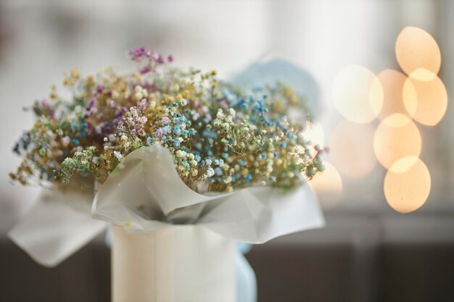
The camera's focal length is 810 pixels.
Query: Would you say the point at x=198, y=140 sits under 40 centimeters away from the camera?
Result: No.
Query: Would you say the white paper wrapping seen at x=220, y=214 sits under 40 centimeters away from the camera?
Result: No.
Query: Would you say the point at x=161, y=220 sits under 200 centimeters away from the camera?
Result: Yes.
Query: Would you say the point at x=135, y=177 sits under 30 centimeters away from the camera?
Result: No.
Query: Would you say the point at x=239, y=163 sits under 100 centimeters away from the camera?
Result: Yes.
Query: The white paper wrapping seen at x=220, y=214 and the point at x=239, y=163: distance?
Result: Approximately 54 millimeters.
